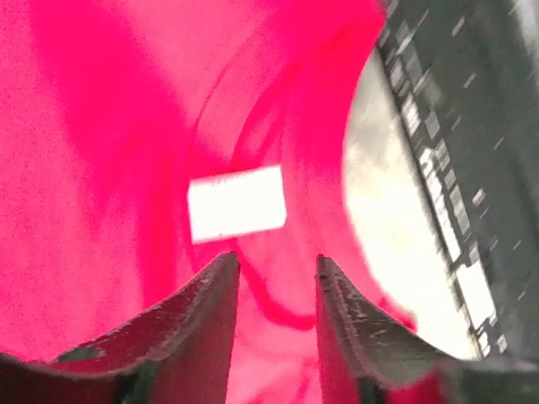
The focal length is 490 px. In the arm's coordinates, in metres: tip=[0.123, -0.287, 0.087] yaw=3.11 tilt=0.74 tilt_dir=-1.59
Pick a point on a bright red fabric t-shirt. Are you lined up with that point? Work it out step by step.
Bright red fabric t-shirt: pixel (62, 72)
Where the gripper would land if lowered straight down: (286, 221)
Offset right in the image ≈ -0.098 m
Offset up in the image ≈ 0.065 m
Image right, in the arm's axes = (cos(yaw), sin(yaw)) = (cos(3.11), sin(3.11)) = (-1.000, 0.032)
Image up, in the arm's axes = (-sin(yaw), cos(yaw)) = (-0.032, -1.000)
Move = offset right * image right + offset up * image up = -0.098 * (-1.000, 0.032) + 0.065 * (-0.032, -1.000) = (0.096, -0.068) m
Goal = tip + move = (0.123, -0.287) + (0.096, -0.068) = (0.219, -0.355) m
Distance to move = sqrt(0.096^2 + (-0.068)^2) = 0.118 m
Lined up (within 0.02 m)? 0.118 >= 0.02, so no
